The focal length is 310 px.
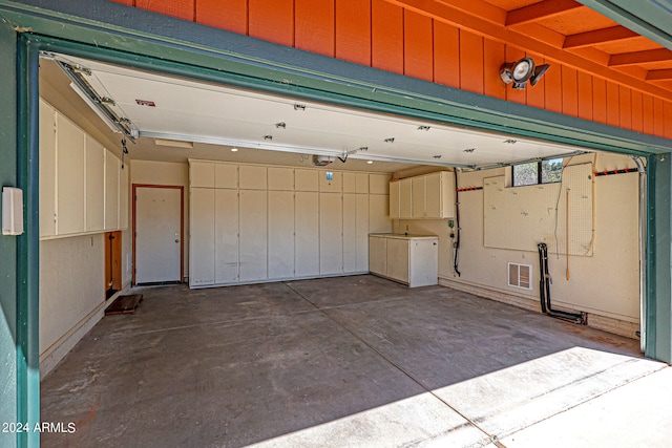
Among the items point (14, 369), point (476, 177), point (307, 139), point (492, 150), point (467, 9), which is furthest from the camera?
point (476, 177)

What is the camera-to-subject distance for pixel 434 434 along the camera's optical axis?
198 cm

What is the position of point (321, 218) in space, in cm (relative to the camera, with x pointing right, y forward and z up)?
(-34, 730, 12)

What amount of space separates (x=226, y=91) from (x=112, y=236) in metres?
4.22

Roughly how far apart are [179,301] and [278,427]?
384 centimetres

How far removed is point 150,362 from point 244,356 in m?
0.87

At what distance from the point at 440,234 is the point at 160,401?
18.3ft

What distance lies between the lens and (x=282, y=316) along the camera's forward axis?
14.5 ft

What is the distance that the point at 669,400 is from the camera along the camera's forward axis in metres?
2.37

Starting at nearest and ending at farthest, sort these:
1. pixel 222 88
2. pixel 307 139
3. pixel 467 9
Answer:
1. pixel 467 9
2. pixel 222 88
3. pixel 307 139

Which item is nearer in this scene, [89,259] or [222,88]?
[222,88]

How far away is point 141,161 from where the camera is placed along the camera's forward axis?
6.26m

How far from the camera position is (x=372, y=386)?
254 centimetres

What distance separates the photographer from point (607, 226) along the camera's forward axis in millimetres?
3879

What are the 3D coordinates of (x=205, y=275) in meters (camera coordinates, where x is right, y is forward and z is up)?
(-2.65, 6.21, -1.04)

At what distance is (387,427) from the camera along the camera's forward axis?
2.05 m

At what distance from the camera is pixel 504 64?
1824mm

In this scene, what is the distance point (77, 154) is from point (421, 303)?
4.85 m

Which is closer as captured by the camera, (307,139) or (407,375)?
(407,375)

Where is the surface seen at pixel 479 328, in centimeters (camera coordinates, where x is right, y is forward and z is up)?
(182, 390, -133)

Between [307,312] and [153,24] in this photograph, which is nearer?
[153,24]

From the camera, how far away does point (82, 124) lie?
3688 mm

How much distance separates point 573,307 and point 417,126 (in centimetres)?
349
